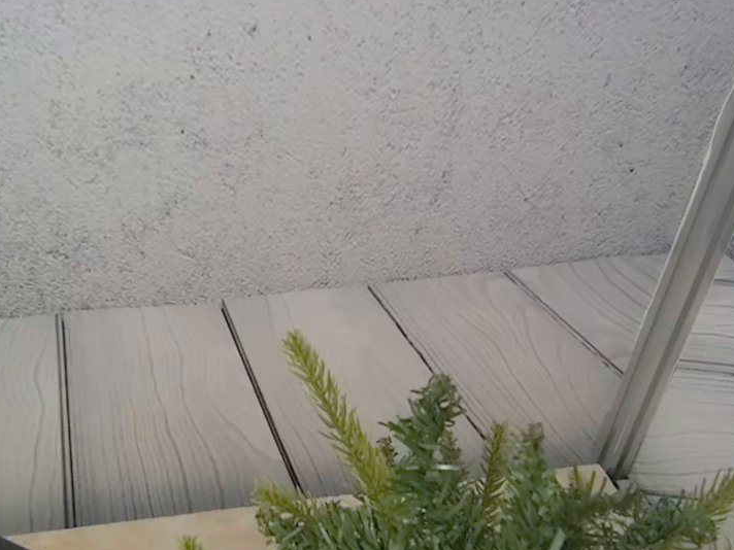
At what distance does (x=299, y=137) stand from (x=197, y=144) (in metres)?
0.073

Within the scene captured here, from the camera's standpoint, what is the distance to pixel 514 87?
0.540 m

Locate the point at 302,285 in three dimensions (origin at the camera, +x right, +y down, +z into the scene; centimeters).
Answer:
(-5.6, 1.2, 57.7)

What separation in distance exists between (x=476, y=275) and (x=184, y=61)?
0.293 metres

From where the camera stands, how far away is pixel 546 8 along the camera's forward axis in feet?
1.698

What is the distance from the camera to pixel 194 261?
54.1cm

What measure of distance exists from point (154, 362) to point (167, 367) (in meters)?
0.012

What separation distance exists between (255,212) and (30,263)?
17.2cm

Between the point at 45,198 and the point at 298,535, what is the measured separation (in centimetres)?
35.5

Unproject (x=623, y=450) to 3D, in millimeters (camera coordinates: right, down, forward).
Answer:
(264, 175, 724)

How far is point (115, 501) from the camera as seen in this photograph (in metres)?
0.619

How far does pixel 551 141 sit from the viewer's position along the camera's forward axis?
57.1cm

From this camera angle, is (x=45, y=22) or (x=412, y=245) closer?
(x=45, y=22)

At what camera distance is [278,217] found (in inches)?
21.32

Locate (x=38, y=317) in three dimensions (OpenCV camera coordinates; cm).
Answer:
(-26.1, 3.4, 53.0)

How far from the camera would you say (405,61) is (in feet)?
1.668

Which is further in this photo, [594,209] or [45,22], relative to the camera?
[594,209]

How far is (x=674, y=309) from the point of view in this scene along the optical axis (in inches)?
25.49

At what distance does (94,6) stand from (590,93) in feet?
1.179

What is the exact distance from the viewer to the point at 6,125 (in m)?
0.456
